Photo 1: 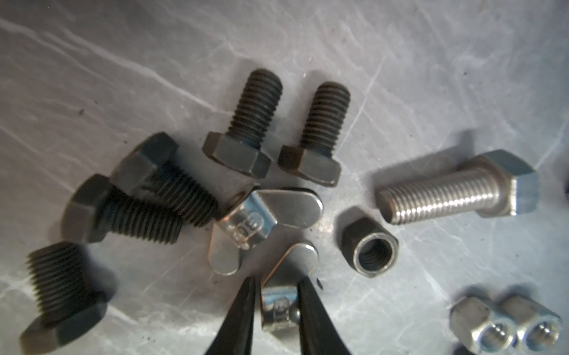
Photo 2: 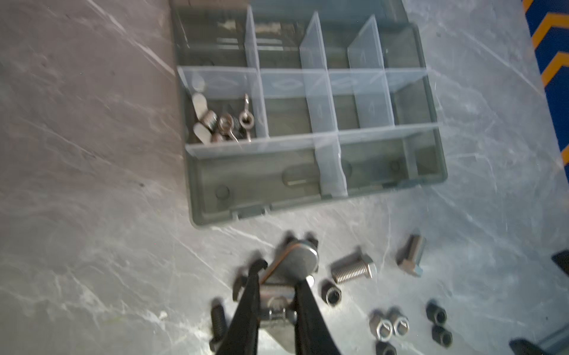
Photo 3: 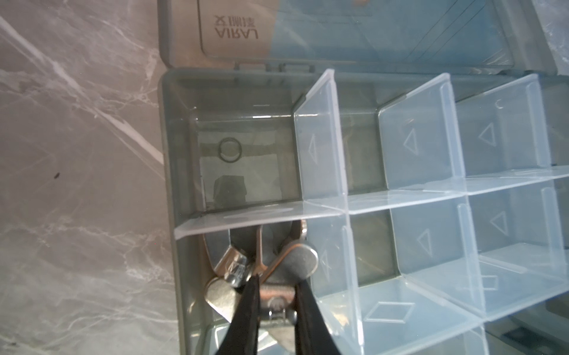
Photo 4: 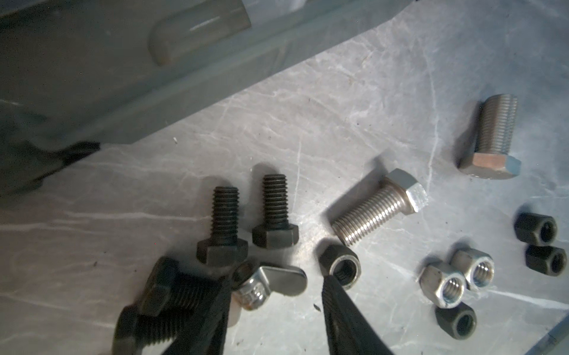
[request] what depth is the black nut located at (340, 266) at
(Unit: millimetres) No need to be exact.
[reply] 122
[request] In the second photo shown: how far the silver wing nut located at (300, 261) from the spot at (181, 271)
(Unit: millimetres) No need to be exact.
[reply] 178
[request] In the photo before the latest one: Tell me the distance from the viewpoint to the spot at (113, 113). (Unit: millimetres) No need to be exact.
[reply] 123
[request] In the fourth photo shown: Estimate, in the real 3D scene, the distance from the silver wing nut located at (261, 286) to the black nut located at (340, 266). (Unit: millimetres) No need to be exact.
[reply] 51
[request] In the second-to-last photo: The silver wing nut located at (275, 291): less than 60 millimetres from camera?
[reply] No
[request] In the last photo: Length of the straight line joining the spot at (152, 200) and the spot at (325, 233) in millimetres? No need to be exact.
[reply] 98
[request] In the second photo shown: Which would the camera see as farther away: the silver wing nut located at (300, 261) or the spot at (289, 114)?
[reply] spot at (289, 114)
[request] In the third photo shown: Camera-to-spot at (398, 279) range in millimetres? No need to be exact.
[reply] 154
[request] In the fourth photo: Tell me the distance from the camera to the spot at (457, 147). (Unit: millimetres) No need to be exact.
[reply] 138
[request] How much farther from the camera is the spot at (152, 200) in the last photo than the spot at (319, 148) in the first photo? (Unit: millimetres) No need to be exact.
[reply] 31
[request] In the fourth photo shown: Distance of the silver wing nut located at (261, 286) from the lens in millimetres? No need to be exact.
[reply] 101
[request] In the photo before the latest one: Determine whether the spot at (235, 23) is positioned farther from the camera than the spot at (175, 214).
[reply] Yes
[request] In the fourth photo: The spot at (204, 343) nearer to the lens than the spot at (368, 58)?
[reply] Yes
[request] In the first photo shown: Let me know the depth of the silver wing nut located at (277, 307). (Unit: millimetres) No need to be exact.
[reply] 84
